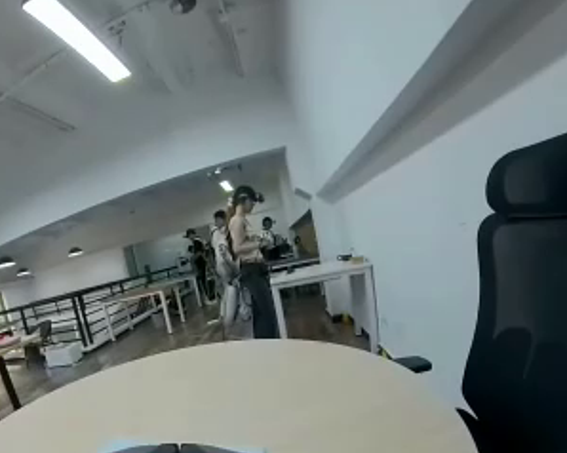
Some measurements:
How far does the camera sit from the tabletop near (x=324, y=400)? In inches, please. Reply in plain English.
The z-distance from the camera to the tabletop near (x=324, y=400) is 17.9 inches.
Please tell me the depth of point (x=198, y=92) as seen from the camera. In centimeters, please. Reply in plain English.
Looking through the camera, point (x=198, y=92) is about 334.5 centimeters away.
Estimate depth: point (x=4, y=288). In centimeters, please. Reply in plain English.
The z-distance from the camera to point (x=4, y=288) is 339.9 centimeters.
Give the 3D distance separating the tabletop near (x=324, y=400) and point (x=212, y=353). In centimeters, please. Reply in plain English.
distance from the tabletop near (x=324, y=400) to point (x=212, y=353) is roughly 40.7 centimeters
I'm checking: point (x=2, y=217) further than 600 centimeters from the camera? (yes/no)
No.
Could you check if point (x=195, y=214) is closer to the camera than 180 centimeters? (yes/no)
No.
